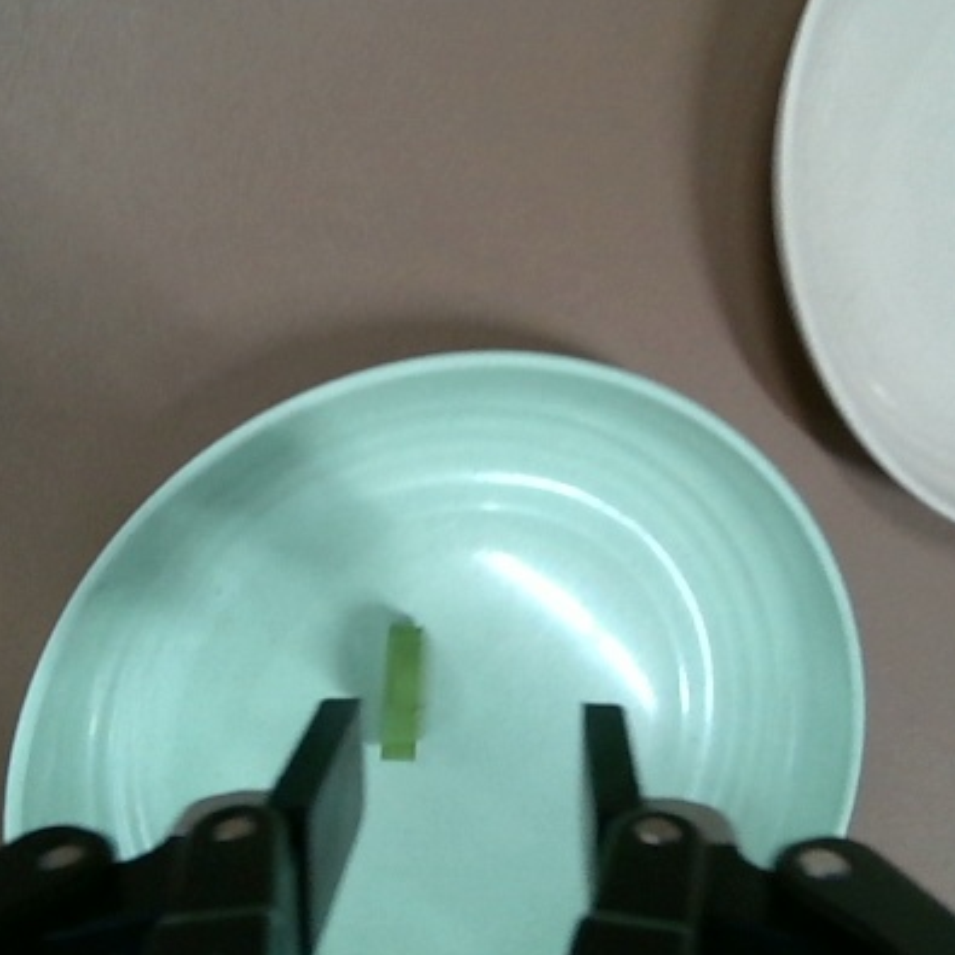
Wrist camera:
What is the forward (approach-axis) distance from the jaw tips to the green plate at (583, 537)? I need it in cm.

Approximately 7.2 cm.

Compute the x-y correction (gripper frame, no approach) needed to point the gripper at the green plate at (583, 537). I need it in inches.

You'd move 0.9 in right and 1.1 in up.

